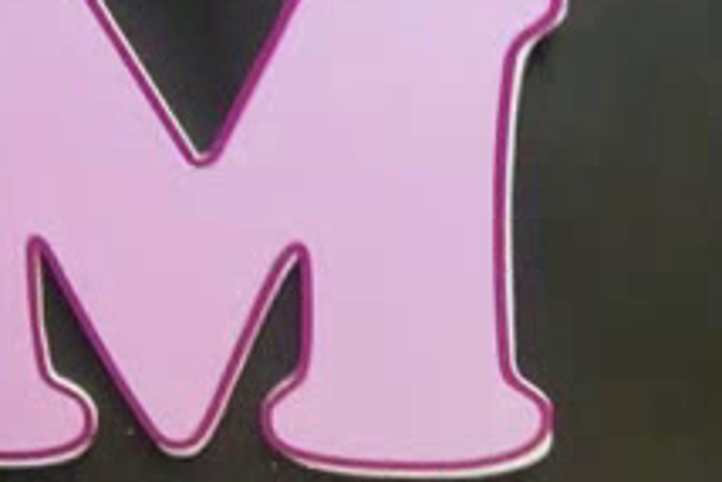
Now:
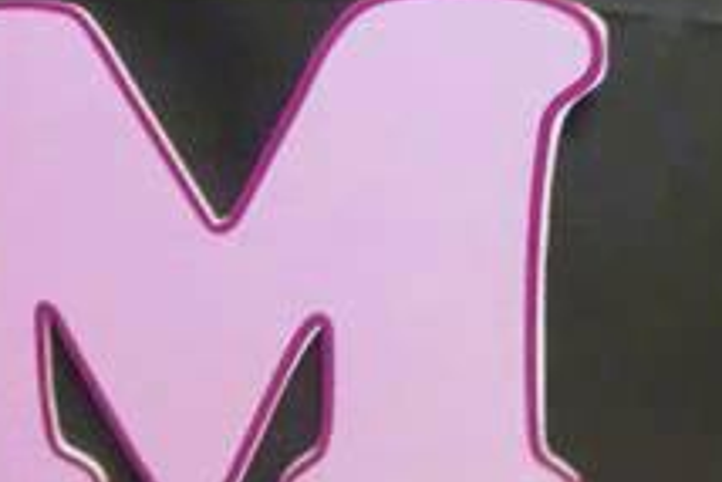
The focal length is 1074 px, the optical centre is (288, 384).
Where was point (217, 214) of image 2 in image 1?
[198, 150]
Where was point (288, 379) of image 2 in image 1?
[268, 307]
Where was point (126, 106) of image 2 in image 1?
[111, 50]
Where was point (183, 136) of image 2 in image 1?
[166, 78]
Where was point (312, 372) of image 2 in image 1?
[291, 300]
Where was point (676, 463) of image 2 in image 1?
[646, 389]
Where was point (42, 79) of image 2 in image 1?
[31, 26]
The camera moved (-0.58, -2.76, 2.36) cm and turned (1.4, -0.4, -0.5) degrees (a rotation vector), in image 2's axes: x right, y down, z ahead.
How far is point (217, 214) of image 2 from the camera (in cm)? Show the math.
Match in image 1: (198, 150)
Lens distortion: too large to triangulate
Depth ≈ 50.1 cm
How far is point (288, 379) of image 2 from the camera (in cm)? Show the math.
Match in image 1: (268, 307)
Lens distortion: too large to triangulate
Depth ≈ 52.4 cm
